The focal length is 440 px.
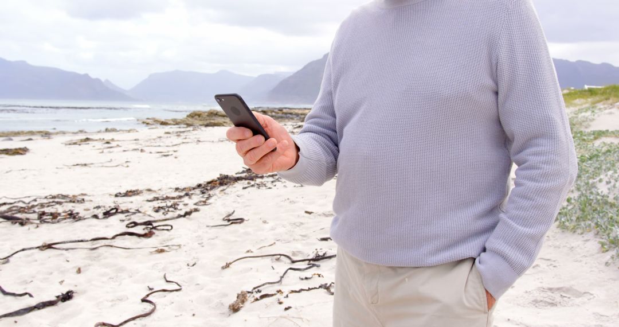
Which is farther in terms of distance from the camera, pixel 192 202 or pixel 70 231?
pixel 192 202

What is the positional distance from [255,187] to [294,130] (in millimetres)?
11255

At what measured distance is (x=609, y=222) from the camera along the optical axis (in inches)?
143

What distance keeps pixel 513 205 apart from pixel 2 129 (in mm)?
26618

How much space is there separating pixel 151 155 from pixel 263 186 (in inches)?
222

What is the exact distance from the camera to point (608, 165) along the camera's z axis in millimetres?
4879

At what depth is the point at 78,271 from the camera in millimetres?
3998

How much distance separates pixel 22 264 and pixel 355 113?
4082 mm

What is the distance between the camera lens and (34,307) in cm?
324

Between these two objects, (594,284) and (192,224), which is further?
(192,224)

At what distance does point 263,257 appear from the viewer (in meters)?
4.20

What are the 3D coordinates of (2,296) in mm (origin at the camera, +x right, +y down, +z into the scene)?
(-2442, 1060, 3479)

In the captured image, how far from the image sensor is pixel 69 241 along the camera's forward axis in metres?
4.68

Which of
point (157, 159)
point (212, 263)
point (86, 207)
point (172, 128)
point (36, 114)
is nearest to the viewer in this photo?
point (212, 263)

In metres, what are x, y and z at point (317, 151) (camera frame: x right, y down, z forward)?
(0.03, -0.04, 1.67)

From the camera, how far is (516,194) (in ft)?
4.17

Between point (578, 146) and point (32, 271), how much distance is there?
7291 millimetres

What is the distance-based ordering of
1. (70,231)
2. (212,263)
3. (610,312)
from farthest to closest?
(70,231) > (212,263) > (610,312)

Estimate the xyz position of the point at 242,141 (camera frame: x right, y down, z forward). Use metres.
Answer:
(-0.22, -0.07, 1.46)

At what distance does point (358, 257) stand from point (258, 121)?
552 mm

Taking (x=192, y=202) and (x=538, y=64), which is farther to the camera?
(x=192, y=202)

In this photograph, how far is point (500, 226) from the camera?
4.21 ft

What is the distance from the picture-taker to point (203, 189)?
723 centimetres
